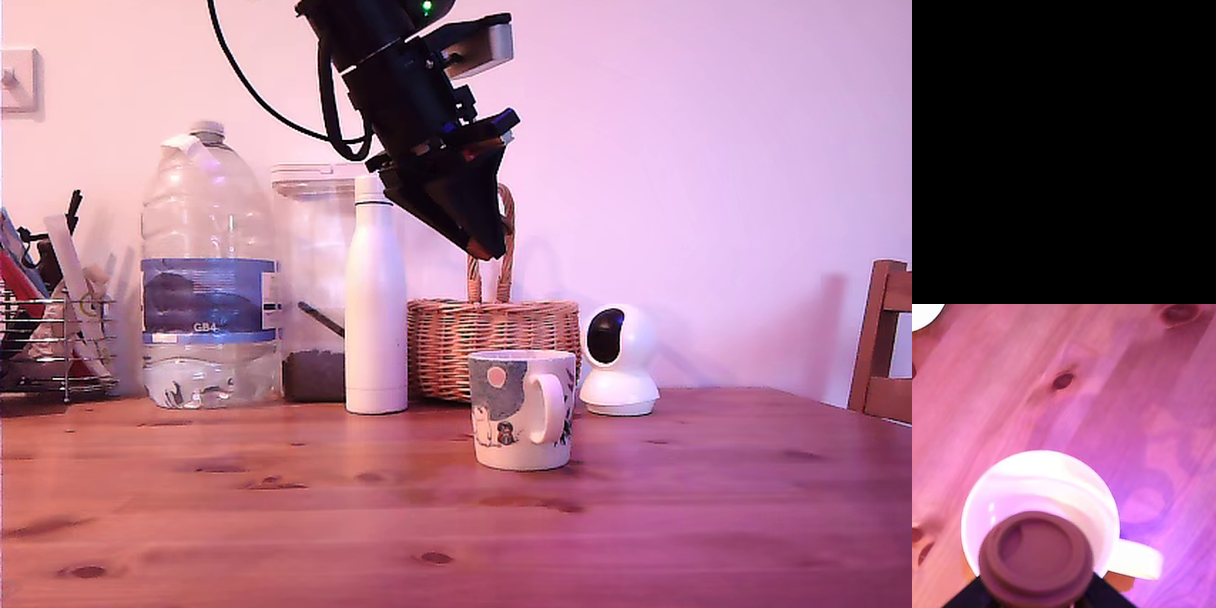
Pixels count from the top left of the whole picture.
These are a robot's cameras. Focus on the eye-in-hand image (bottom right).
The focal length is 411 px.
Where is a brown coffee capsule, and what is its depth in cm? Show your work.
Location: (1037, 561)
Edge pixels: (997, 599), (1084, 536)
Span in the image = sqrt((1084 - 997)^2 + (599 - 536)^2) = 107 px
Physical span ≈ 2.5 cm
Depth = focal length * physical span / span in the image = 411 * 2.5 / 107 = 9.6 cm
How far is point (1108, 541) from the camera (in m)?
0.212
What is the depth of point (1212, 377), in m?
0.307
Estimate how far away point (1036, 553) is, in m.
0.097
